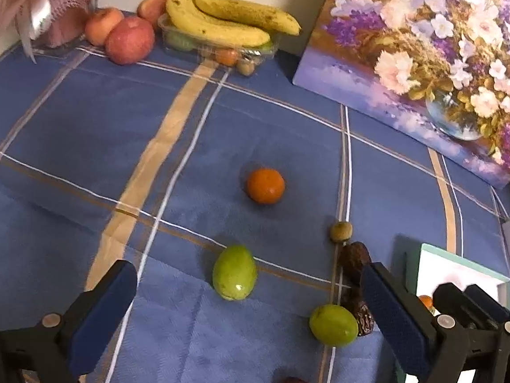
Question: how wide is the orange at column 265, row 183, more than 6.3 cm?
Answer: No.

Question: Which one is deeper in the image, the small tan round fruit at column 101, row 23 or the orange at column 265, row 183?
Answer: The small tan round fruit.

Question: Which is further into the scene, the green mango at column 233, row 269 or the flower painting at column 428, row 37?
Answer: The flower painting.

